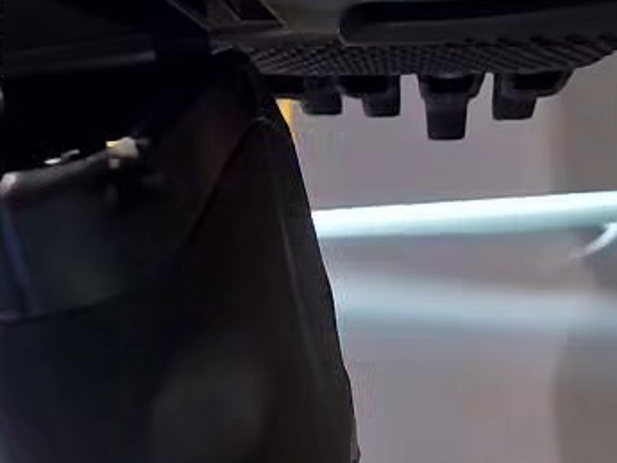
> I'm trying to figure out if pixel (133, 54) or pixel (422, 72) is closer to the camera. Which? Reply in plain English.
Out of pixel (133, 54) and pixel (422, 72), closest to the camera is pixel (133, 54).
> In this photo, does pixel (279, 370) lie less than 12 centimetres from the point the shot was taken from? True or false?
true
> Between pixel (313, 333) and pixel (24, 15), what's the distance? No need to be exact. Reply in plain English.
As the crow flies, pixel (313, 333) to pixel (24, 15) is 5 centimetres.
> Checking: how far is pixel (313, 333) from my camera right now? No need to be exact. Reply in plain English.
Pixel (313, 333) lies at roughly 8 centimetres from the camera.
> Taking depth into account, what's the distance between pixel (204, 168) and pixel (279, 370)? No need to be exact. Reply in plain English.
Pixel (204, 168) and pixel (279, 370) sit about 3 centimetres from each other.
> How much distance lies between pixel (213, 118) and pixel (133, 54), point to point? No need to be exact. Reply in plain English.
Between pixel (213, 118) and pixel (133, 54), the distance is 1 centimetre.
